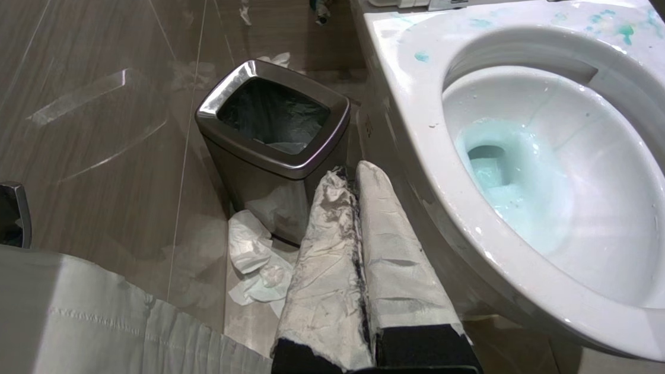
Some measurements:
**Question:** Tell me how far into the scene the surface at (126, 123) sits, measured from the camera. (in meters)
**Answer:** 0.394 m

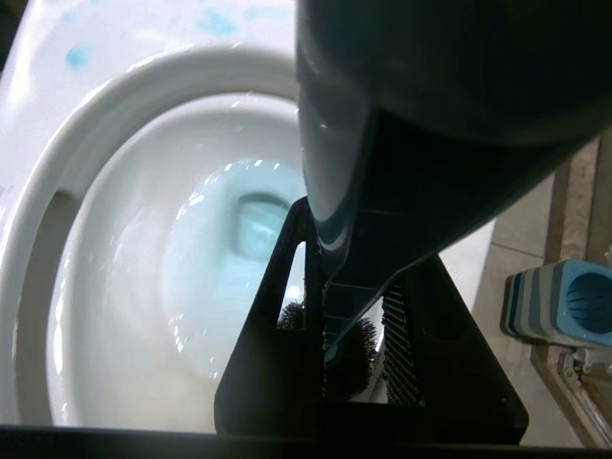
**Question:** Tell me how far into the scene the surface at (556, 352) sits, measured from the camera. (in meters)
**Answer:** 0.630 m

